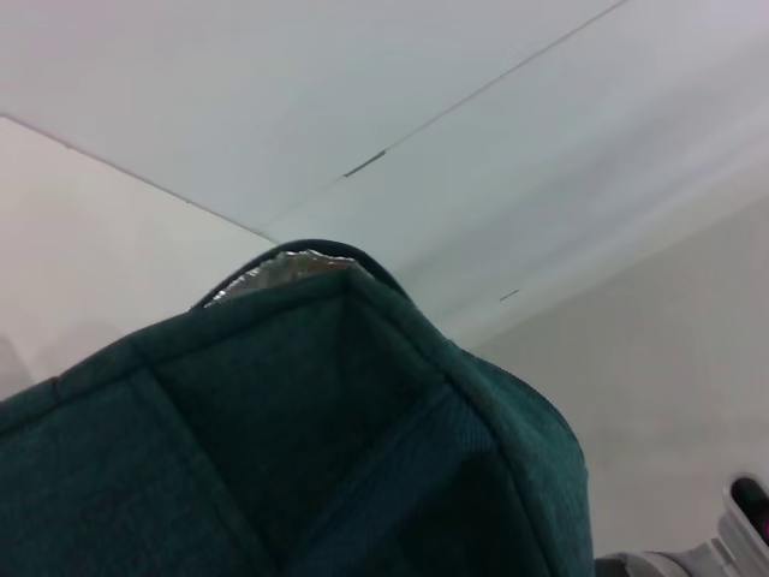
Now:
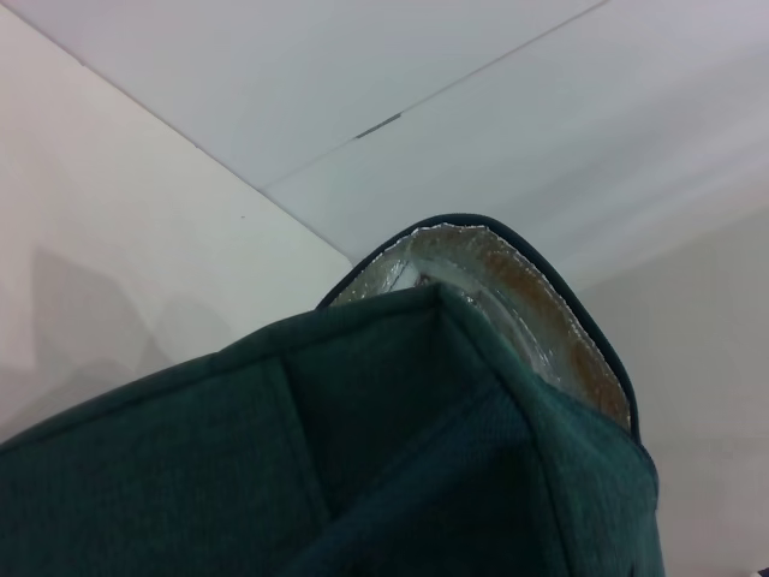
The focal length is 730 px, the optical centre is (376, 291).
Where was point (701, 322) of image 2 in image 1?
[722, 308]
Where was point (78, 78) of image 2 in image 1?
[66, 161]
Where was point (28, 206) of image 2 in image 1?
[20, 300]
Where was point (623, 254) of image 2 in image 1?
[636, 246]
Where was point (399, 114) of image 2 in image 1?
[384, 151]
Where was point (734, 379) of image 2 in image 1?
[759, 363]
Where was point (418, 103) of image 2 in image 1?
[401, 141]
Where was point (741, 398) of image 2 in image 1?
[767, 382]
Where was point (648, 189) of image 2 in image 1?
[651, 187]
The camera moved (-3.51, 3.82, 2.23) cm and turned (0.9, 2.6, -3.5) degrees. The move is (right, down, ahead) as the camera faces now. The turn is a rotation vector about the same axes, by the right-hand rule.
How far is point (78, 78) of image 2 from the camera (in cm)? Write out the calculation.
Same point in image 1: (66, 161)
Lens distortion: small
Without the rotation = (66, 161) rotated by (-0.9, -2.6, 3.5) degrees = (35, 150)
Disparity in y = 150 - 78 = 72 px
Pixels from centre = 150 - 291 = -141 px
Depth = (focal length × move down - pixels from centre × move ahead) / disparity = (730 × 3.82 - (-141) × 2.23) / 72 = (2788.6 - (-314.43)) / 72 = 3103.03 / 72 = 43.1 cm
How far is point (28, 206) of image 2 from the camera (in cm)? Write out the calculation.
Same point in image 1: (20, 300)
Lens distortion: small
Without the rotation = (20, 300) rotated by (-0.9, -2.6, 3.5) degrees = (-22, 289)
Disparity in y = 289 - 206 = 83 px
Pixels from centre = 289 - 291 = -2 px
Depth = (focal length × move down - pixels from centre × move ahead) / disparity = (730 × 3.82 - (-2) × 2.23) / 83 = (2788.6 - (-4.46)) / 83 = 2793.06 / 83 = 33.7 cm
